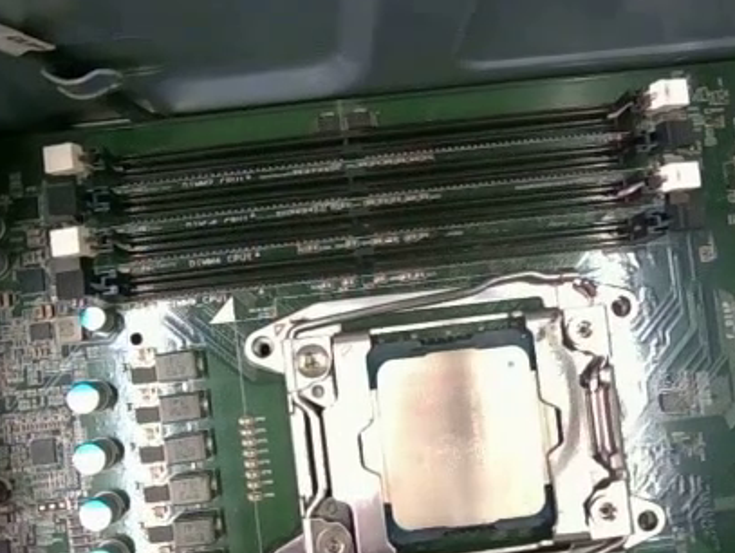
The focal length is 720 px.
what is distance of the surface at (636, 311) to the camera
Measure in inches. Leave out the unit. 7.5
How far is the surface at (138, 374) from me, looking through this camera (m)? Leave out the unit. 0.183
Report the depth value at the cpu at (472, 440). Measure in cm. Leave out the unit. 17.7
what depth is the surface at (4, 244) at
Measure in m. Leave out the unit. 0.187
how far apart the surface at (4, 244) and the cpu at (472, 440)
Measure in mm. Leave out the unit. 132
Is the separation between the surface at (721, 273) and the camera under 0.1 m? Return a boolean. False
